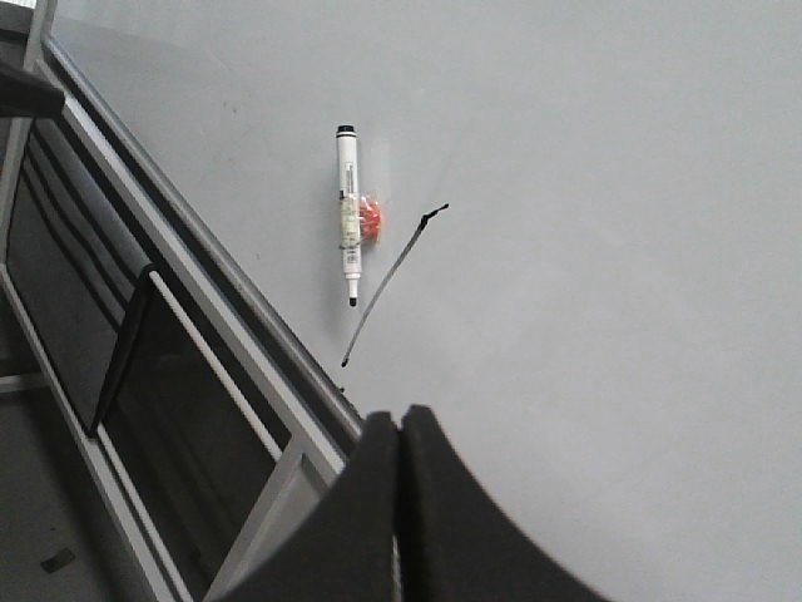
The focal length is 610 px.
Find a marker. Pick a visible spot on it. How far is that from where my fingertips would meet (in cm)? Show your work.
Where the fingertips would meet: pixel (409, 454), depth ≈ 11.7 cm
Marker: pixel (346, 137), depth ≈ 46.2 cm
Ahead = object depth - fingertip depth = 46.2 - 11.7 = 34.5 cm
Right of the fingertips ≈ -4.5 cm
Down from the fingertips ≈ -14.5 cm
Distance = sqrt(ahead^2 + right^2 + down^2) = sqrt(34.5^2 + (-4.5)^2 + (-14.5)^2) = 37.7 cm
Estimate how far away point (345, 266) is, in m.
0.469
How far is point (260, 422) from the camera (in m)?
0.596
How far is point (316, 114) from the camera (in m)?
0.513
